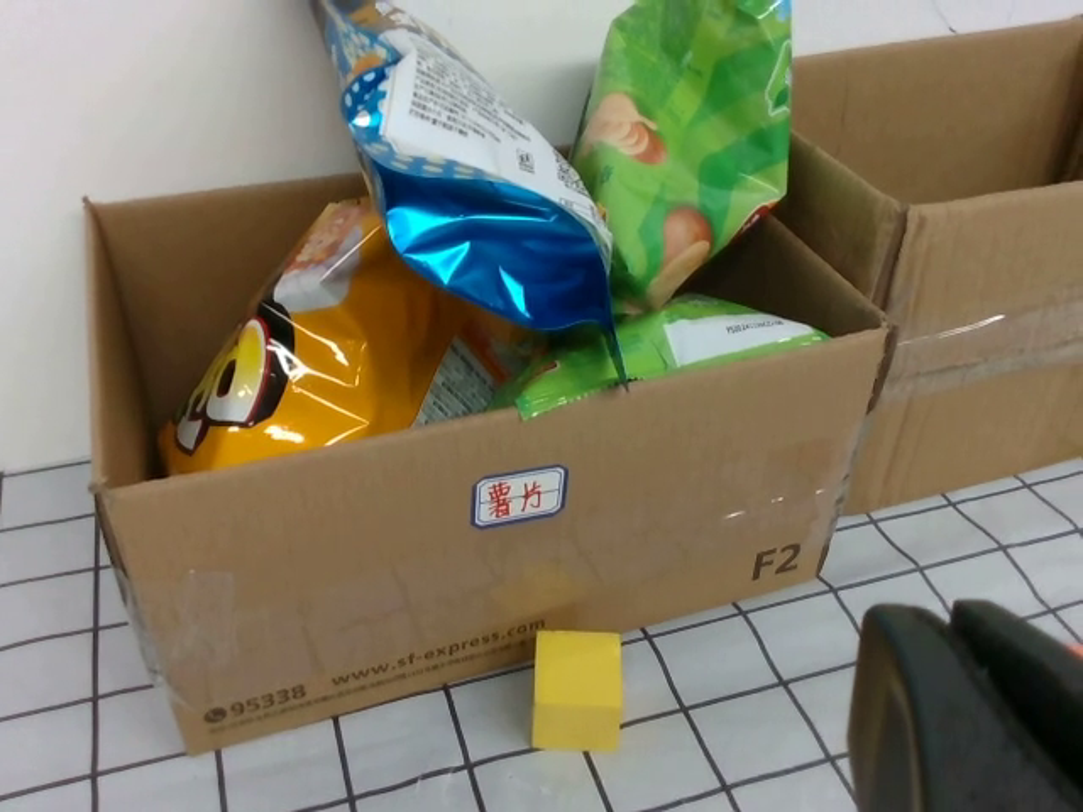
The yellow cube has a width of 3.5 cm.
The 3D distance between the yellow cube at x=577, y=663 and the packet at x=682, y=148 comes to 22.1 cm.
